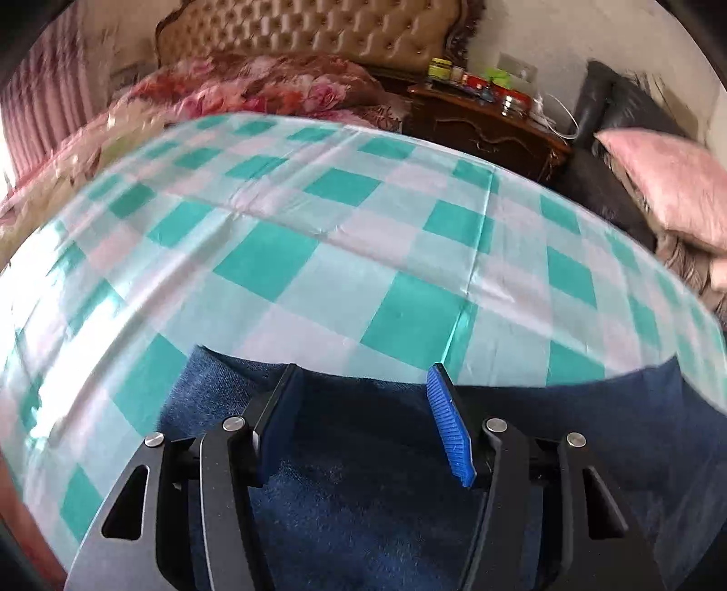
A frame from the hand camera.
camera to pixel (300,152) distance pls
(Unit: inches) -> 11.4 in, roughly.
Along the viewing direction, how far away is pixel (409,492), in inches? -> 3.6 in, roughly.
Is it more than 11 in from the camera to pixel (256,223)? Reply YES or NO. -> NO
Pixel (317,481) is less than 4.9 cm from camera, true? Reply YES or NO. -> NO
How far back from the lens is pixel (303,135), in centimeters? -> 33.0 cm or so.
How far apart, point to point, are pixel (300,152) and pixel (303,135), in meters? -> They're about 0.068 m apart.
